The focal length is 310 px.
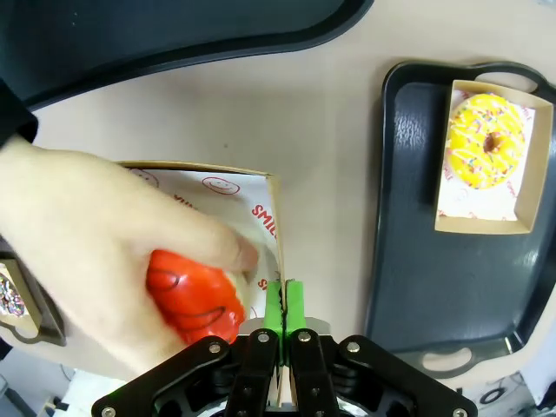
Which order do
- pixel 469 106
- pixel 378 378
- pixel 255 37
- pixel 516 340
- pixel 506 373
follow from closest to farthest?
pixel 378 378
pixel 469 106
pixel 255 37
pixel 516 340
pixel 506 373

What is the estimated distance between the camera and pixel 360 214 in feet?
1.064

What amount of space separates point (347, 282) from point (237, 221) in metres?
0.248

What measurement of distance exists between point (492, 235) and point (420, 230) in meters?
0.101

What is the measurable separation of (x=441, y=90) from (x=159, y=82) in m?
0.280

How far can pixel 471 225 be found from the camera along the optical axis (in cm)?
28.6

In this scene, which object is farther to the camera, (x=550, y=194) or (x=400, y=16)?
(x=550, y=194)

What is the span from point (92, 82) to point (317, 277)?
1.116 feet

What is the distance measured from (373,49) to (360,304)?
0.289m

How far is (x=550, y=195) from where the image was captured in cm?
28.9

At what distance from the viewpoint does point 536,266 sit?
1.080 feet

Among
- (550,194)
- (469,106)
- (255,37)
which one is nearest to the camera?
(469,106)

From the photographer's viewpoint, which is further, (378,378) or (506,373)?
(506,373)

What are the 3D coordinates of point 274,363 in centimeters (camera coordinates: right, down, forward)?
(-0.2, 4.6, 9.2)

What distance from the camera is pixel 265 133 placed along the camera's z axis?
0.299m

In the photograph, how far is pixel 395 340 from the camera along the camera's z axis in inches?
15.21

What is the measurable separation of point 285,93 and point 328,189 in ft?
0.345

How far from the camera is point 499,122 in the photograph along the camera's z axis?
22.9cm

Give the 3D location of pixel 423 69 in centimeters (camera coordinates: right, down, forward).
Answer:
(12.9, -13.1, 24.1)

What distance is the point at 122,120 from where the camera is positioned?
0.301m

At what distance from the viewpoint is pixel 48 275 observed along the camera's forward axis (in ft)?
0.401

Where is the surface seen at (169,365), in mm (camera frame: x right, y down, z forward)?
(-34, 46, 86)

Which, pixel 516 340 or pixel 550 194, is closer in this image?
pixel 550 194
